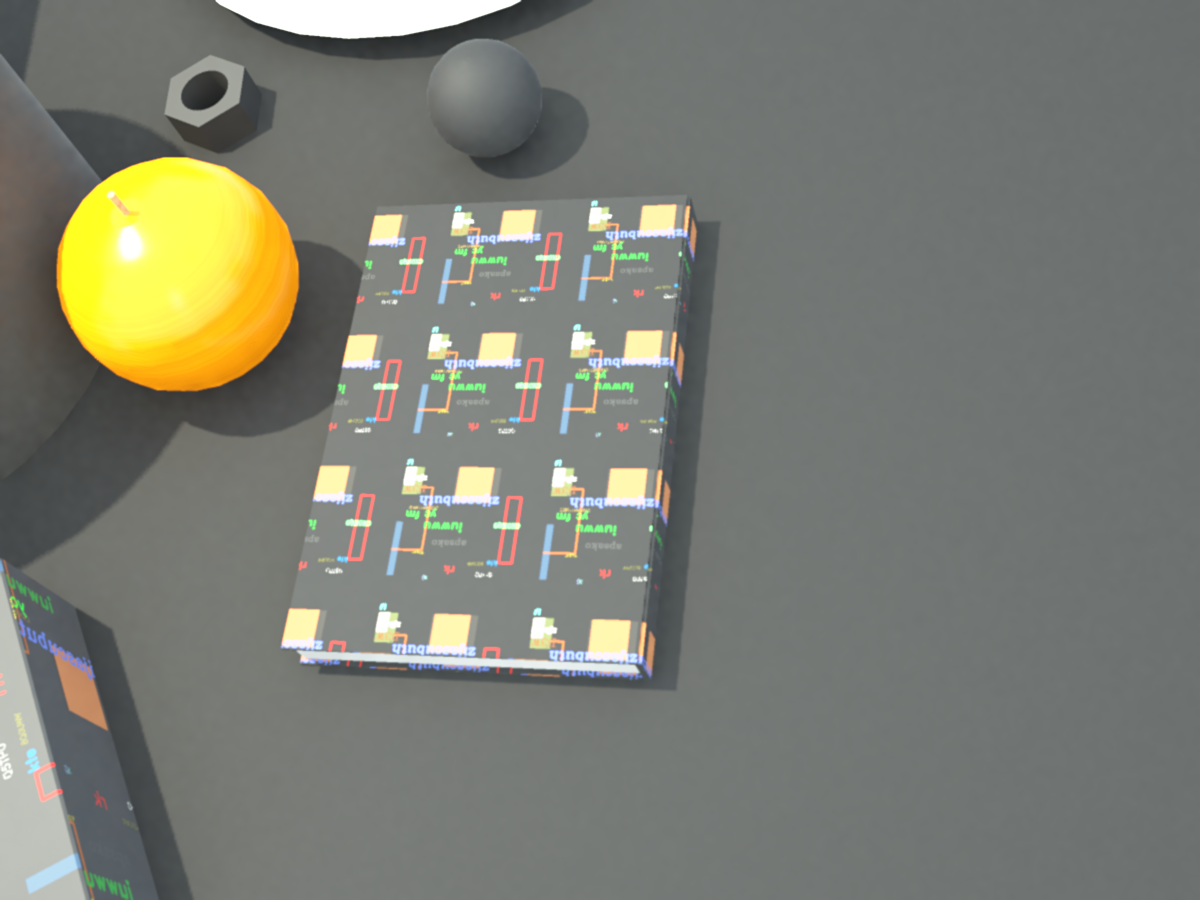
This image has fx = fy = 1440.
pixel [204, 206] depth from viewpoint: 0.478 m
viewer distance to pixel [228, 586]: 0.491 m
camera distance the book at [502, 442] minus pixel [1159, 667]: 0.062 m
